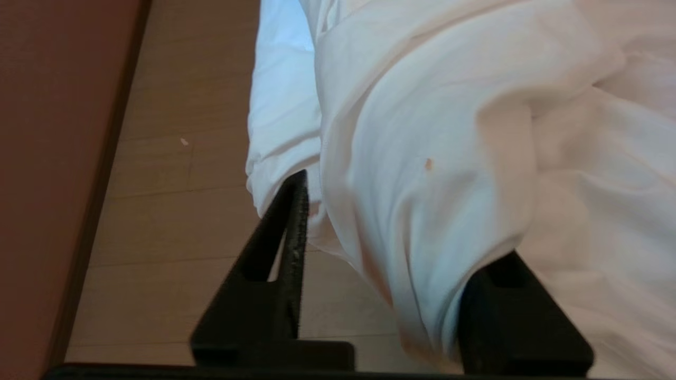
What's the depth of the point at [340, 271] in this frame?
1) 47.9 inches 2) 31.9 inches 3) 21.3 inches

2

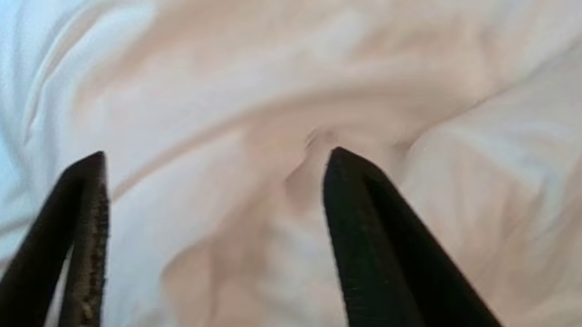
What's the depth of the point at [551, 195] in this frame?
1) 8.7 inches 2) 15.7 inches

2

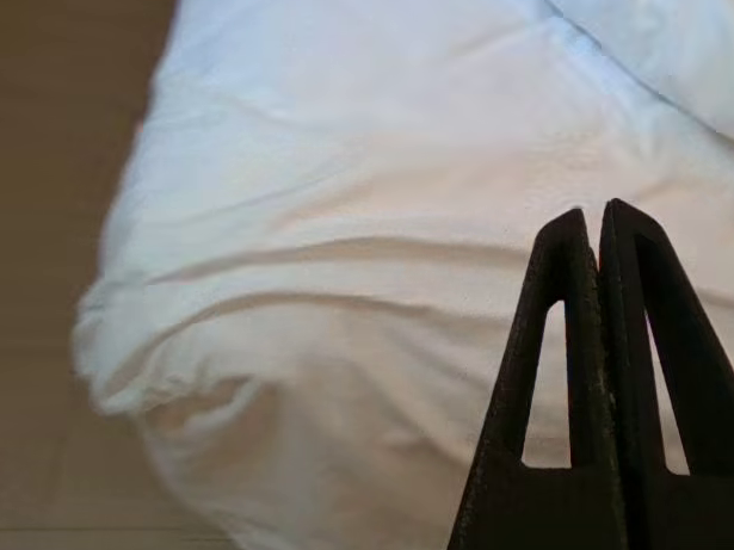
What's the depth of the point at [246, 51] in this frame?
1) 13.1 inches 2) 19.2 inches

2

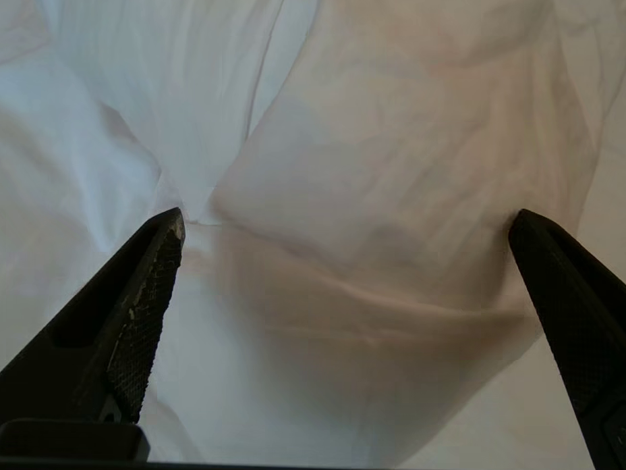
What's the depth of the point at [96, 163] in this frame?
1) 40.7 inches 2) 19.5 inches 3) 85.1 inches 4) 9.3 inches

4

